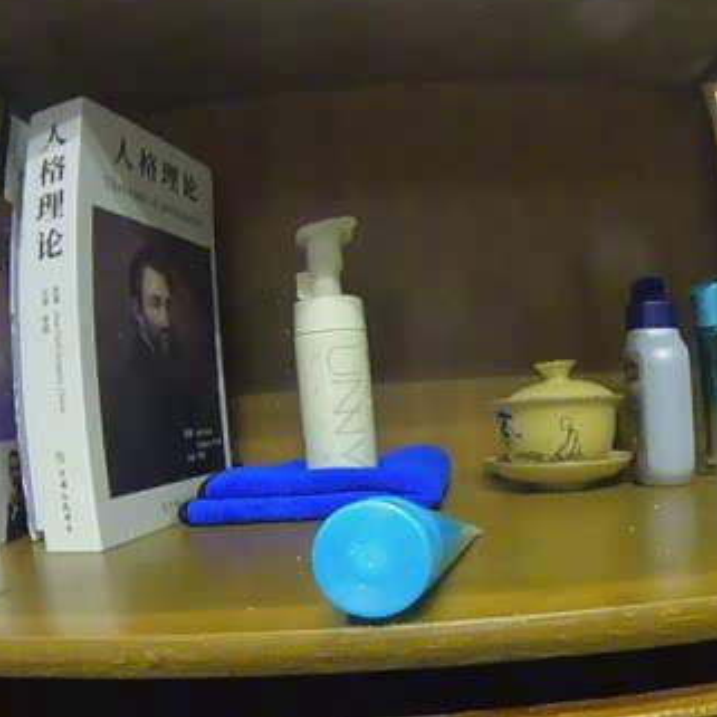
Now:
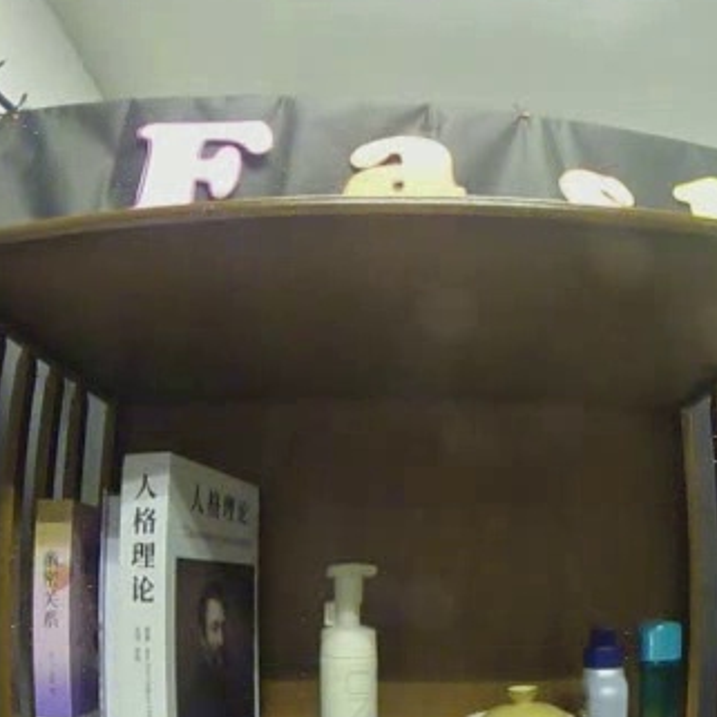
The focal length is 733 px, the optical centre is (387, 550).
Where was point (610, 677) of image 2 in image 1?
[664, 338]
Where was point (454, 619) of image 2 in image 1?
[465, 322]
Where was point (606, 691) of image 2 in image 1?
[661, 354]
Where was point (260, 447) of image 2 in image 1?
[213, 140]
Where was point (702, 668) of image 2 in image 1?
out of view
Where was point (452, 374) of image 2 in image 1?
[430, 34]
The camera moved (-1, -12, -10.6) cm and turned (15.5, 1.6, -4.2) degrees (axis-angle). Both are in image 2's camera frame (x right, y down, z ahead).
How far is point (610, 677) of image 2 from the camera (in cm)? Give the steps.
Same point in image 1: (664, 338)
Lens distortion: too large to triangulate
Estimated depth ≈ 52.0 cm
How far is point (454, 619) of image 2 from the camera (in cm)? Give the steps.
Same point in image 1: (465, 322)
Lens distortion: too large to triangulate
Estimated depth ≈ 65.0 cm
